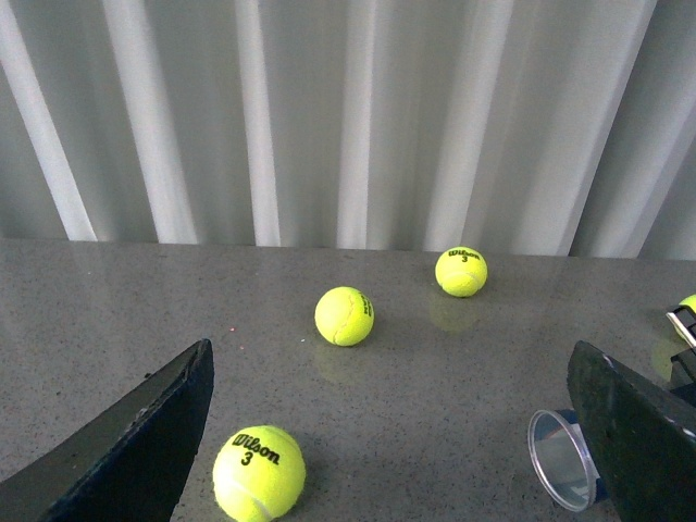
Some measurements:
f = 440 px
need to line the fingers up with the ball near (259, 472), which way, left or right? I'm going with left.
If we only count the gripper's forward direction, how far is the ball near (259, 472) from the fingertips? Close to 4.5 in.
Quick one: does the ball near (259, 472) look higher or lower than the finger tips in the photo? The ball near (259, 472) is lower in the photo.
